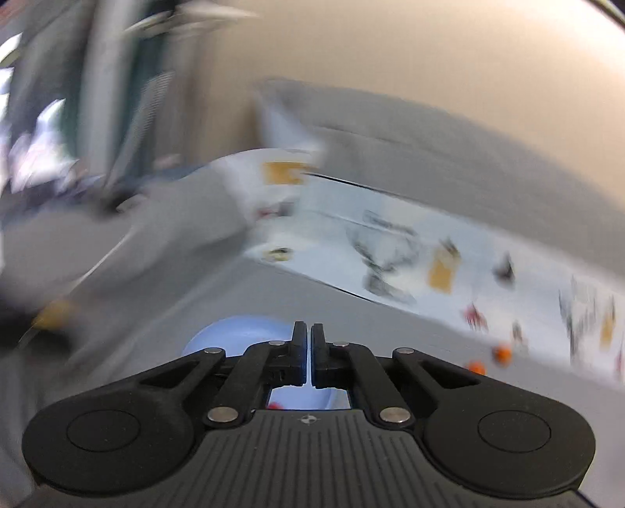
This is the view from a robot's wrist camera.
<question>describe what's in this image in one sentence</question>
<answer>A black two-finger gripper hangs over a grey cloth-covered surface with a pale blue plate, a few small orange-red items and a white strip of fabric printed with deer and other small pictures.</answer>
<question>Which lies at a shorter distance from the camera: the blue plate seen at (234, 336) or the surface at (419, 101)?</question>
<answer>blue plate seen at (234, 336)</answer>
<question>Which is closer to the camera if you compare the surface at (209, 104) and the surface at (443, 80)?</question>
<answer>surface at (443, 80)</answer>
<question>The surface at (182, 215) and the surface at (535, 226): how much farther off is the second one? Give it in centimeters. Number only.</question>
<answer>15.4</answer>
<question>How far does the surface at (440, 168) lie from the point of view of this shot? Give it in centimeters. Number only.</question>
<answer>62.9</answer>
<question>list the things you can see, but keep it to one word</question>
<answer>Plate</answer>
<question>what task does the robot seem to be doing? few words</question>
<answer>Probably putting small items on a plate</answer>
